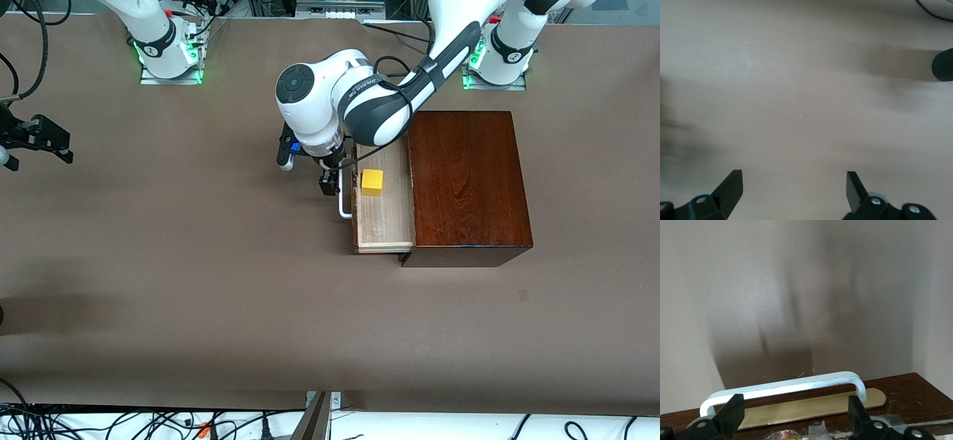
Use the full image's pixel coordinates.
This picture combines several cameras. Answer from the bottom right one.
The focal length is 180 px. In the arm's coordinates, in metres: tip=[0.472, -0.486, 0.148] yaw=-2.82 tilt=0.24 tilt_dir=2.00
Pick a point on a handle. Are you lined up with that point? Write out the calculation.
Handle: at (788, 386)
Spot straight below the gripper: (799, 338)
Offset right in the image ≈ -0.008 m
Offset up in the image ≈ 0.009 m, after correcting for the viewing angle (in raw pixels, the point is below the landing spot)
Image right, in the arm's axes = (cos(yaw), sin(yaw)) = (cos(-2.82), sin(-2.82)) = (-0.949, -0.316)
Image up, in the arm's axes = (-sin(yaw), cos(yaw)) = (0.316, -0.949)
Move = offset right × image right + offset up × image up = -0.008 × (-0.949, -0.316) + 0.009 × (0.316, -0.949) = (0.010, -0.006) m
Target = tip + move = (0.472, -0.486) + (0.010, -0.006) = (0.482, -0.492) m
Length of the move = √(0.010² + (-0.006)²) = 0.012 m
Lined up (within 0.02 m)? 0.012 < 0.02, so yes
